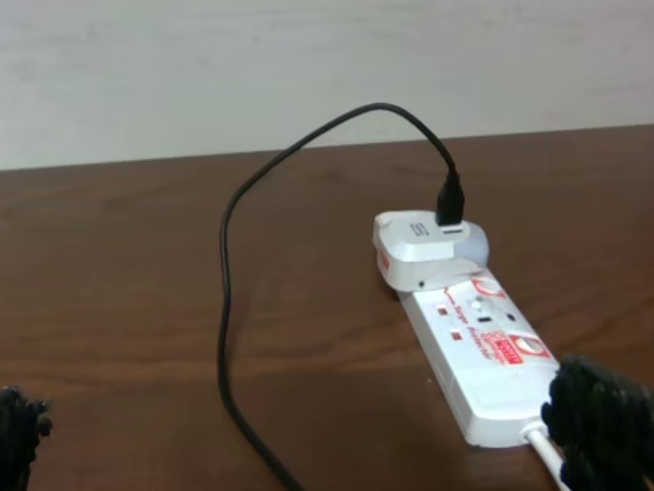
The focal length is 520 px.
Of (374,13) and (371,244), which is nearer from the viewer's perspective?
(371,244)

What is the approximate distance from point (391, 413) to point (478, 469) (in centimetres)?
5.2

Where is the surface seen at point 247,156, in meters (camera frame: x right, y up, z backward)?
(-0.094, 0.104, -0.602)

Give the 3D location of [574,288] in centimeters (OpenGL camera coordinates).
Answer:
(18.4, -3.2, -41.2)

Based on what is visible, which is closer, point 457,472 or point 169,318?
point 457,472

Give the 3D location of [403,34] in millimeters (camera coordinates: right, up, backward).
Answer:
(81, 229, -569)

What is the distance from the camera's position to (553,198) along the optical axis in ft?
1.75

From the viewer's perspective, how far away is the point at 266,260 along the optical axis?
427 millimetres

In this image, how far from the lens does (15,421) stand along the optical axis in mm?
83

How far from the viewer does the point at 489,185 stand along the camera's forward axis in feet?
1.81

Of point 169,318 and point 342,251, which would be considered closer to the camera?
point 169,318

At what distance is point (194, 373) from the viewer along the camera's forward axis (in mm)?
323

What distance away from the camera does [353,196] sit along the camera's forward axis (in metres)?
0.52

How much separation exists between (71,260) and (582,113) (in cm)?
60.3

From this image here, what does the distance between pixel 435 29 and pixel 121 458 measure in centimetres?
51.5

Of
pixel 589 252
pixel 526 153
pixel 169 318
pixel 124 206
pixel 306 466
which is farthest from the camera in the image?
pixel 526 153

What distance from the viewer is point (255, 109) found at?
585 mm

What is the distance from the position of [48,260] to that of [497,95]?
51.9 cm

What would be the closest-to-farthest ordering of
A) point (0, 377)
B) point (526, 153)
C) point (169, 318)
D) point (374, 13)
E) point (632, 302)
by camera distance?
point (0, 377) < point (169, 318) < point (632, 302) < point (374, 13) < point (526, 153)

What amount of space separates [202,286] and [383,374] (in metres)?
0.15

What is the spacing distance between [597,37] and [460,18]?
16.4 cm

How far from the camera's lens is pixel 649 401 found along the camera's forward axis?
7.9 centimetres

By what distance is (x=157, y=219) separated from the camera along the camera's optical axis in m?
0.48
